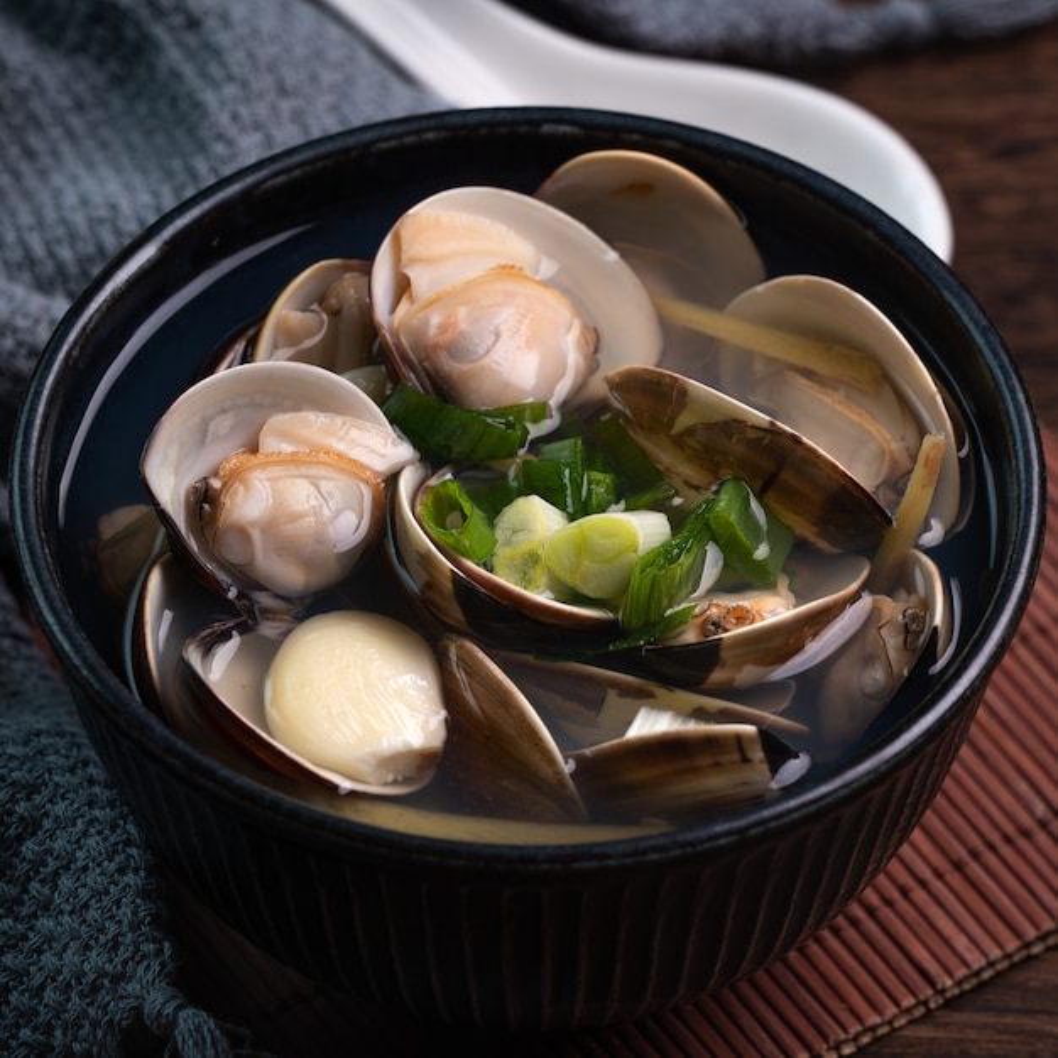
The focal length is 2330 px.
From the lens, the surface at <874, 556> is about 35.2 centimetres away.
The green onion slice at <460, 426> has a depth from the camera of 35.8 centimetres.
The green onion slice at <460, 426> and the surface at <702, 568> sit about 4.4 centimetres from each other.
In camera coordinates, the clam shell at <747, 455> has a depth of 34.8 centimetres.
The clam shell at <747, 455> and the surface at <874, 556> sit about 2.5 centimetres from each other.
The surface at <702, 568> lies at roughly 34.6 centimetres from the camera.
